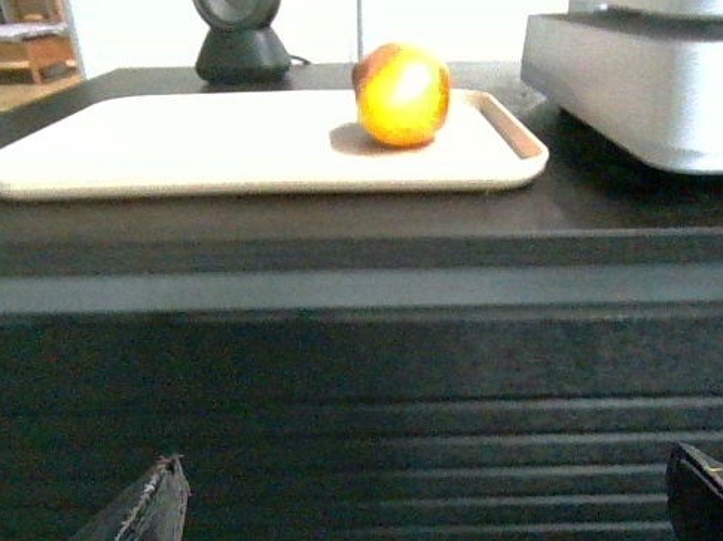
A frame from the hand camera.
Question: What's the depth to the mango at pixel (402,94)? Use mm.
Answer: That's 346 mm.

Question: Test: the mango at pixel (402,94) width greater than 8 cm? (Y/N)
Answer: N

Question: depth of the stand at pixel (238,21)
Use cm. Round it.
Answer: Its depth is about 61 cm.

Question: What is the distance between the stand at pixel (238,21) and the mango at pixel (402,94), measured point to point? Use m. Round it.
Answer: Best guess: 0.36 m.

